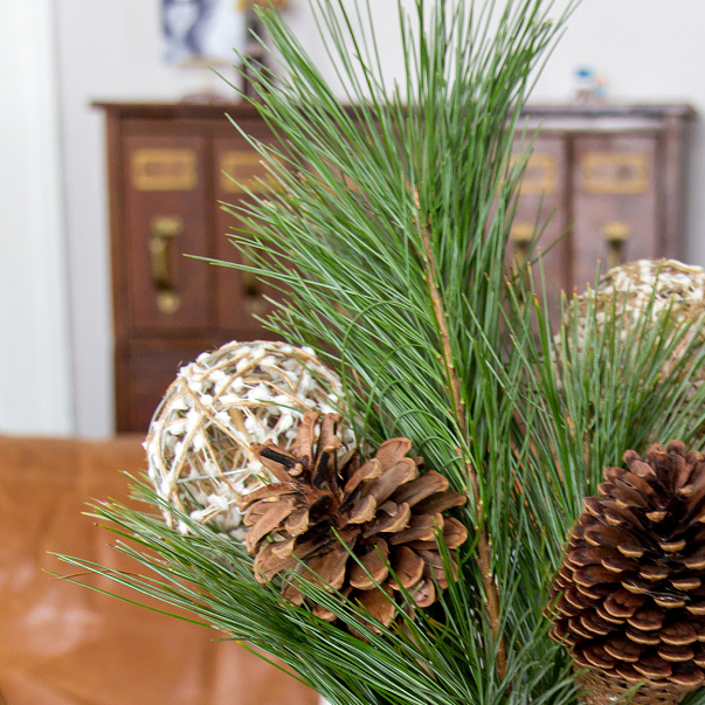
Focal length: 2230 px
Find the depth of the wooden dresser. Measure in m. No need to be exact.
3.27
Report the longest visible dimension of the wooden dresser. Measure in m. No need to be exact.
0.85
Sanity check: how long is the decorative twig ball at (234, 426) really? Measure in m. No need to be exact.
0.08
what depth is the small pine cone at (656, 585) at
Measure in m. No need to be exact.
0.78
